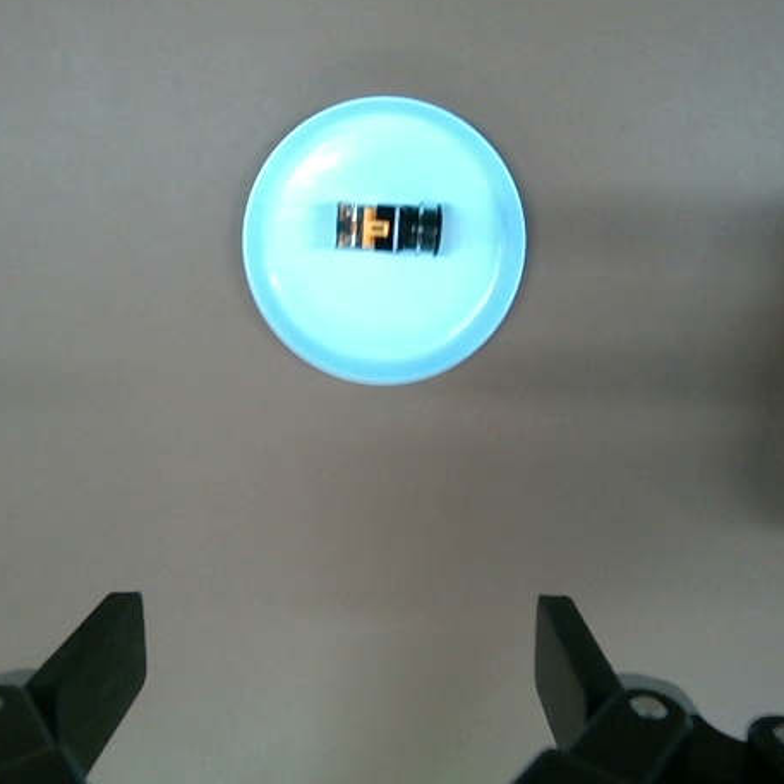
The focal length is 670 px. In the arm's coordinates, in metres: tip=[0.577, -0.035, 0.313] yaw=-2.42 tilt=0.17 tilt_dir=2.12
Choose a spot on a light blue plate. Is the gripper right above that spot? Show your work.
Light blue plate: pixel (371, 316)
Going straight down, the gripper lands at: (380, 352)
Offset right in the picture ~ -0.006 m
Offset up in the picture ~ 0.025 m
Picture right, in the arm's axes = (cos(yaw), sin(yaw)) = (cos(-2.42), sin(-2.42)) = (-0.751, -0.661)
Picture up, in the arm's axes = (-sin(yaw), cos(yaw)) = (0.661, -0.751)
Move = offset right * picture right + offset up * picture up = -0.006 * (-0.751, -0.661) + 0.025 * (0.661, -0.751) = (0.021, -0.015) m
Target = tip + move = (0.577, -0.035) + (0.021, -0.015) = (0.598, -0.050) m
Distance to move = sqrt(0.021**2 + (-0.015)**2) = 0.026 m
Lined up (within 0.02 m)? 0.026 >= 0.02, so no
